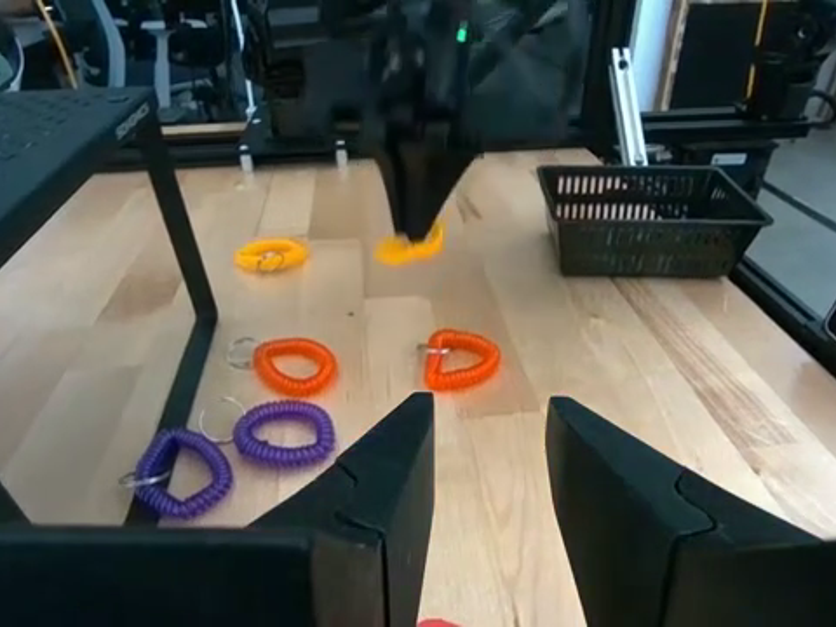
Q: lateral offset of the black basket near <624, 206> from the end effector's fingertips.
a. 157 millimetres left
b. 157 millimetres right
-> b
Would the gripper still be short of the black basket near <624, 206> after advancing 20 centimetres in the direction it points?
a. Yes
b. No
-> a
